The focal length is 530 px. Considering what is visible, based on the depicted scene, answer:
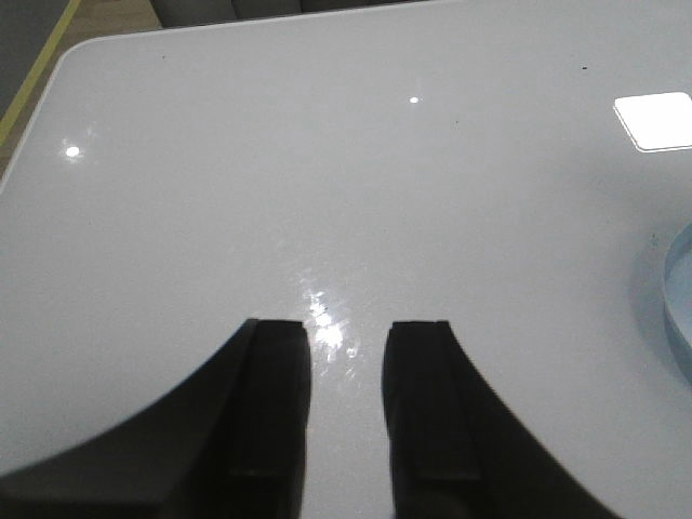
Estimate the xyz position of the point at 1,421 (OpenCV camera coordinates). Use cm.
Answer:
(-25.0, 13.4, 38.6)

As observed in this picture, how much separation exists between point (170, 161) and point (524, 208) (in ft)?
1.16

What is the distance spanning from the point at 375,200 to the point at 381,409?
0.20 metres

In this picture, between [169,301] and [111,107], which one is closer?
[169,301]

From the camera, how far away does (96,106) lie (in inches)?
24.45

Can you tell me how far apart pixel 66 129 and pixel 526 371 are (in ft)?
1.76

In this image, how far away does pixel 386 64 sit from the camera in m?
0.63

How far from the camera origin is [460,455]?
0.248 ft

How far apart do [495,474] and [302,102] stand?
1.832ft

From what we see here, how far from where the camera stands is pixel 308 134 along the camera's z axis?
55.9cm

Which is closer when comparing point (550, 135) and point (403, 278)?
point (403, 278)

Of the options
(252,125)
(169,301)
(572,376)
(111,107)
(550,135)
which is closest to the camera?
(572,376)

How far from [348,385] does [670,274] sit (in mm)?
264

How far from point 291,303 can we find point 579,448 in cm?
22.7

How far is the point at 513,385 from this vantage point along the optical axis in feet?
1.22

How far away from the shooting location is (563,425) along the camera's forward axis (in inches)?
13.86

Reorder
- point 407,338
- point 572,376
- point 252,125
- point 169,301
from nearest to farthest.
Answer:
point 407,338 < point 572,376 < point 169,301 < point 252,125

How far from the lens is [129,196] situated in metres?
0.52

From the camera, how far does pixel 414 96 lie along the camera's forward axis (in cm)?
58.4

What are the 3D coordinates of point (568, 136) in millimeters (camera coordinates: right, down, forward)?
(217, -97, 524)

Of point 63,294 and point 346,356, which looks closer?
point 346,356

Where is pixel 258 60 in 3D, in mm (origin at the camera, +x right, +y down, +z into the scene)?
(-108, -216, 654)

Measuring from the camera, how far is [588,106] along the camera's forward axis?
550 mm
